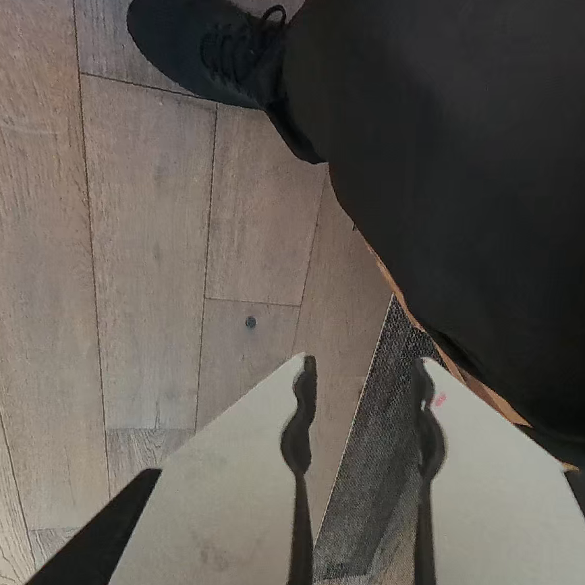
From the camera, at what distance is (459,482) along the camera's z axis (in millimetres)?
83

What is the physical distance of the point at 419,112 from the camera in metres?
0.248

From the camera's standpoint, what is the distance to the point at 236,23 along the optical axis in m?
0.698

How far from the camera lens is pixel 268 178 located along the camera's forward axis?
0.883 metres

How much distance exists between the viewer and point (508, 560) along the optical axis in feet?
0.221

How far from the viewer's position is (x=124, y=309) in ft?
3.115
